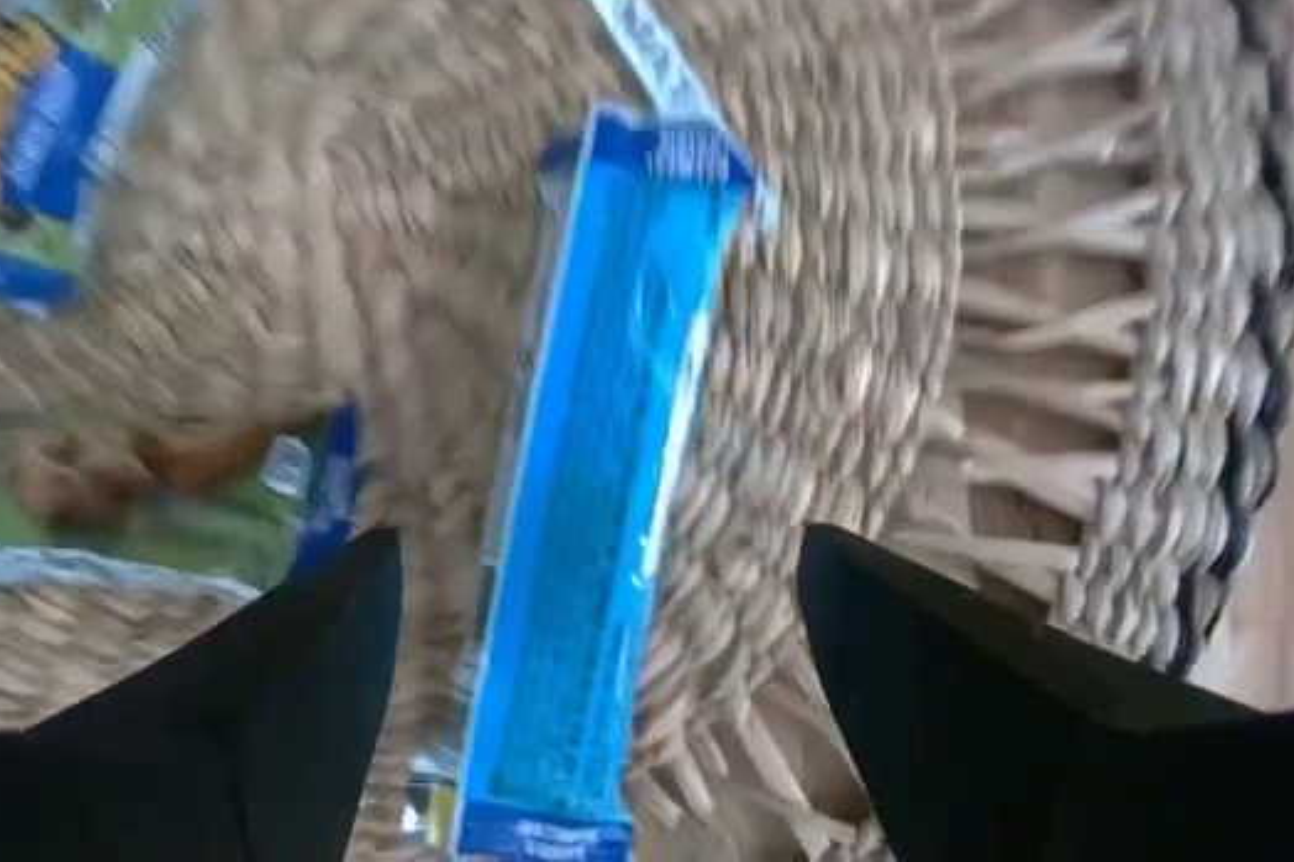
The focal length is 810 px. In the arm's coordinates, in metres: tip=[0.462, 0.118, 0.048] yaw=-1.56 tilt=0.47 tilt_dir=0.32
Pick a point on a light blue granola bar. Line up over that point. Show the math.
Light blue granola bar: pixel (593, 468)
Spot straight below the gripper: (617, 543)
Offset right in the image ~ -0.004 m
Offset up in the image ~ 0.013 m
Image right, in the arm's axes = (cos(yaw), sin(yaw)) = (cos(-1.56), sin(-1.56)) = (0.011, -1.000)
Image up, in the arm's axes = (-sin(yaw), cos(yaw)) = (1.000, 0.011)
Move = offset right * image right + offset up * image up = -0.004 * (0.011, -1.000) + 0.013 * (1.000, 0.011) = (0.013, 0.004) m
Target = tip + move = (0.462, 0.118) + (0.013, 0.004) = (0.475, 0.122) m
Distance to move = sqrt(0.013**2 + 0.004**2) = 0.014 m
Lined up to begin with (within 0.02 m)? 0.014 < 0.02, so yes
